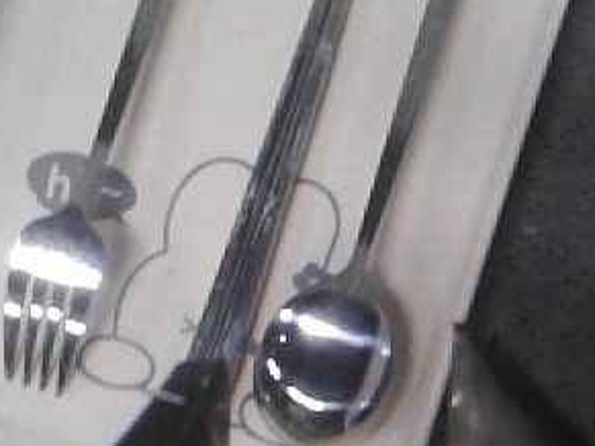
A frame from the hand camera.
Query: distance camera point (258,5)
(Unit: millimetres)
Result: 286
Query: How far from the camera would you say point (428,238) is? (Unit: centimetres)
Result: 28
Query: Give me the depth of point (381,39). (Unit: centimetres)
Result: 28
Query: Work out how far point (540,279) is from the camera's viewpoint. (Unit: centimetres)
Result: 27
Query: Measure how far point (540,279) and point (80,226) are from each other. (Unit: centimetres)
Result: 13
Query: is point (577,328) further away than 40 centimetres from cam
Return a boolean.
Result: False
